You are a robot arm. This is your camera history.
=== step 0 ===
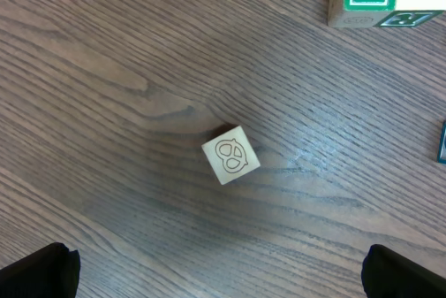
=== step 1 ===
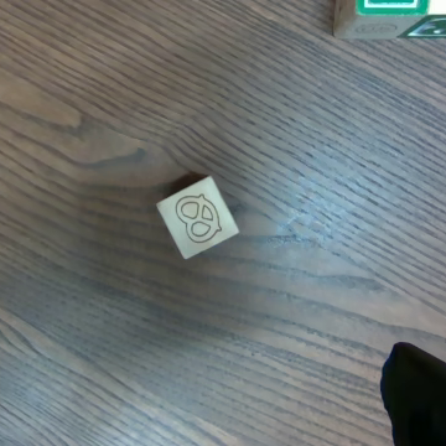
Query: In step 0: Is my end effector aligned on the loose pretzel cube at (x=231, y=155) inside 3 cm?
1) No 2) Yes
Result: 2)
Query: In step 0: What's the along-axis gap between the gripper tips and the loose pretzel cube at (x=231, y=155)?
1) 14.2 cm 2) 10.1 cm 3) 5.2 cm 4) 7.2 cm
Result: 2)
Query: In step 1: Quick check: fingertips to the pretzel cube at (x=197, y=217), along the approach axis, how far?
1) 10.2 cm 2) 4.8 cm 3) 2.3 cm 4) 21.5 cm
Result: 1)
